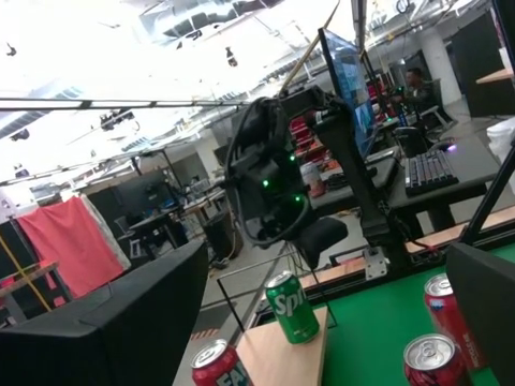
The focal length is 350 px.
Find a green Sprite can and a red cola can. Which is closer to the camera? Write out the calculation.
Green Sprite can: pixel (285, 295), depth ≈ 61.8 cm
Red cola can: pixel (433, 358), depth ≈ 35.9 cm
Compare the depths: 35.9 < 61.8
Answer: red cola can
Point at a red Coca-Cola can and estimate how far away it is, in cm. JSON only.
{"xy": [440, 299], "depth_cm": 45.9}
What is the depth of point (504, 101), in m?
4.07
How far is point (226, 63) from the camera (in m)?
4.85
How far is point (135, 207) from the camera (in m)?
4.26
